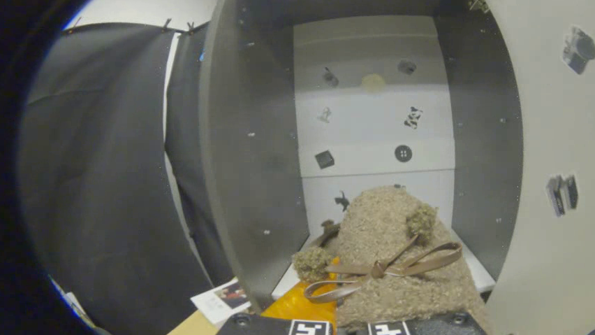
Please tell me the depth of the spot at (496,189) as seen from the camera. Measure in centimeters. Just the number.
23.2
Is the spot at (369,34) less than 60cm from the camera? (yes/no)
yes
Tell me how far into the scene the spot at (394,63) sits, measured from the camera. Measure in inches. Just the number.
16.3
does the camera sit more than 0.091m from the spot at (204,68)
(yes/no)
yes
